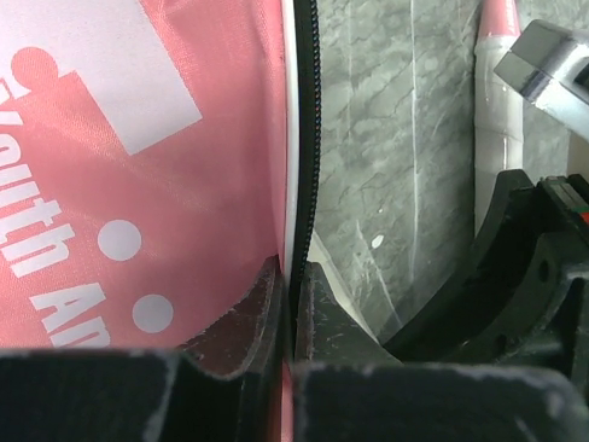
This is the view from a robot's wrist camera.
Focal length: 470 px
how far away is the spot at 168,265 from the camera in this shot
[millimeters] Approximately 177 millimetres.
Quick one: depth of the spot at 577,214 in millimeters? Approximately 155 millimetres.
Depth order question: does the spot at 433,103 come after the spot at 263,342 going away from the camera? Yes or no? Yes.
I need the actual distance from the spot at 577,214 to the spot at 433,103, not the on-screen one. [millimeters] Approximately 112 millimetres.
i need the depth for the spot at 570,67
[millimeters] Approximately 133 millimetres.
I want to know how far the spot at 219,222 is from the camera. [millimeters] Approximately 179 millimetres.
